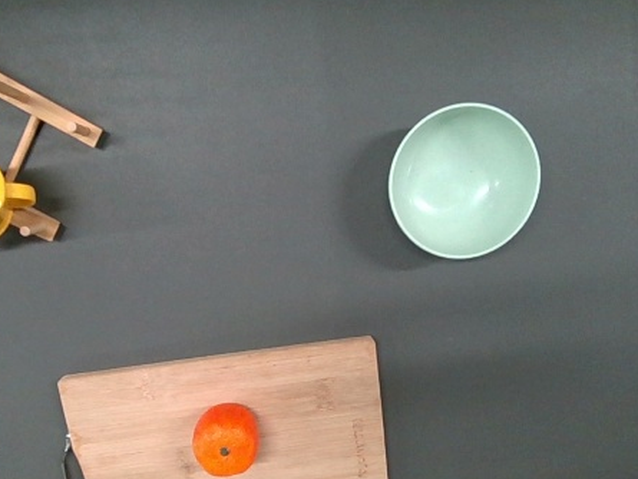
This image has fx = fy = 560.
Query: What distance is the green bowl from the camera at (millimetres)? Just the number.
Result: 524
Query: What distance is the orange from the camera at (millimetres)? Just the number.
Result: 530
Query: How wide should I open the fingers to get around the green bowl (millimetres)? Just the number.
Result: 133
